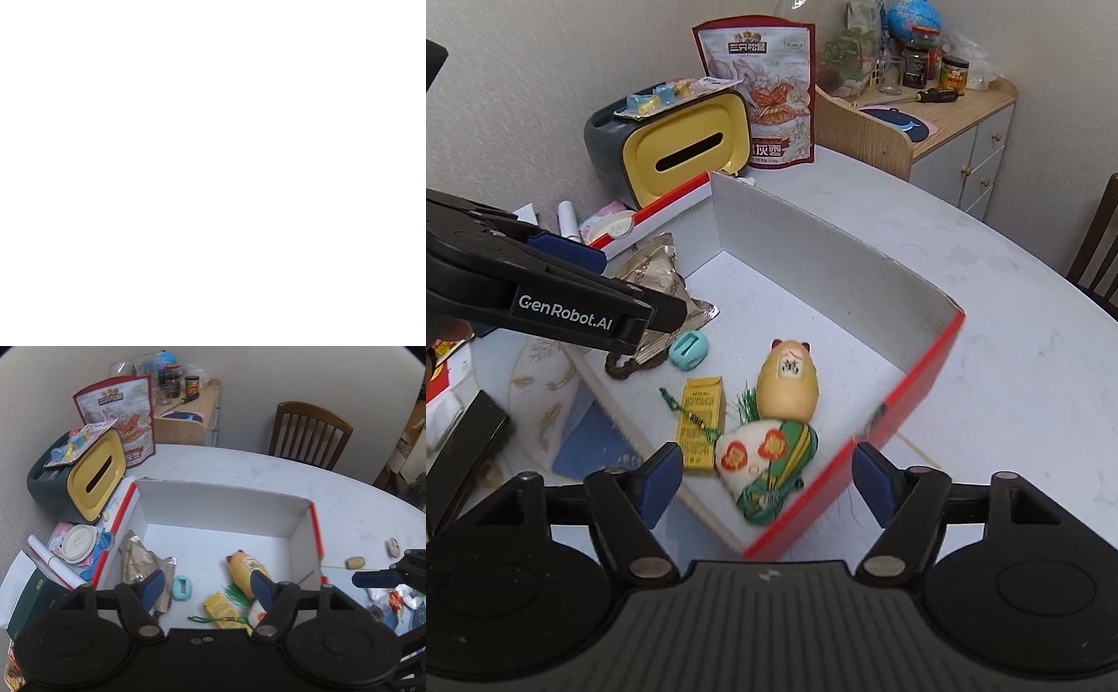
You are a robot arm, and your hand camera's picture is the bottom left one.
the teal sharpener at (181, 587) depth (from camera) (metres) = 0.29
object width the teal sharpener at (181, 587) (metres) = 0.03
